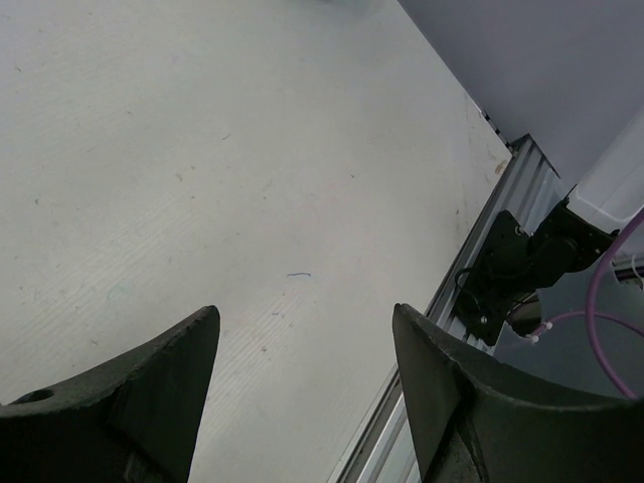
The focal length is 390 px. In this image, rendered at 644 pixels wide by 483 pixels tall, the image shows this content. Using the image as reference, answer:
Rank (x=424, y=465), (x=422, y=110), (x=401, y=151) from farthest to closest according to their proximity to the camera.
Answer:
(x=422, y=110), (x=401, y=151), (x=424, y=465)

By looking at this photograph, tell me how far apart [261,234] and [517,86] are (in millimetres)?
519

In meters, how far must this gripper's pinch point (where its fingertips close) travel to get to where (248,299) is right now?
0.192

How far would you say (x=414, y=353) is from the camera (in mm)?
117

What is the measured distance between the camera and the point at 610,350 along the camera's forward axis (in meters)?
0.608

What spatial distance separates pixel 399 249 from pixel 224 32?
0.291 meters

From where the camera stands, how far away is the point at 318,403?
1.106 ft

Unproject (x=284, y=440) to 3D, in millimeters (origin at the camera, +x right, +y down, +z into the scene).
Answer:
(-36, 157, 313)

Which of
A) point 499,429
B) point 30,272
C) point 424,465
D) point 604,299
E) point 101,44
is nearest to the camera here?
point 499,429

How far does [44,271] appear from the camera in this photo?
25.9cm

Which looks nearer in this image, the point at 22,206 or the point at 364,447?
the point at 22,206

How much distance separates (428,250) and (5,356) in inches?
15.49

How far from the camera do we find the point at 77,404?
0.213ft

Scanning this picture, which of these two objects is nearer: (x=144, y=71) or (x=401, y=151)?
(x=144, y=71)

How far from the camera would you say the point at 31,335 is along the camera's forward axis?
24.6cm

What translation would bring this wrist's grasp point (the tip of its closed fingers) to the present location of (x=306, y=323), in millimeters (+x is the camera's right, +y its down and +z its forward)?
(-12, 46, 204)

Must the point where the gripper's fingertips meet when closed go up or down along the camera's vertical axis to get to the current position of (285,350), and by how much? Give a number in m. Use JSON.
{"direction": "down", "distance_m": 0.066}

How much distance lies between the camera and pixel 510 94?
0.641m

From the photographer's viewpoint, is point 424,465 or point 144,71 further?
point 144,71

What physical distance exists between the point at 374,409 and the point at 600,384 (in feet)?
1.352

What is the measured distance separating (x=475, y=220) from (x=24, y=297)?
19.27 inches

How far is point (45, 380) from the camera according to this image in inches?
9.58

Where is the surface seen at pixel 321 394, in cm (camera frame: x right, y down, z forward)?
(-0.6, 13.1, 34.1)

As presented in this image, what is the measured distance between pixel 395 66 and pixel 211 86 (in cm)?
27.7

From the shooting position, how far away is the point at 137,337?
0.910 ft

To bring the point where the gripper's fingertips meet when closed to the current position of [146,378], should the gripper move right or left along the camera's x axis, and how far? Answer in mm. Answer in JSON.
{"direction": "left", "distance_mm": 32}

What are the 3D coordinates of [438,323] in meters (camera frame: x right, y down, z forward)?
(0.122, 0.088, 0.437)
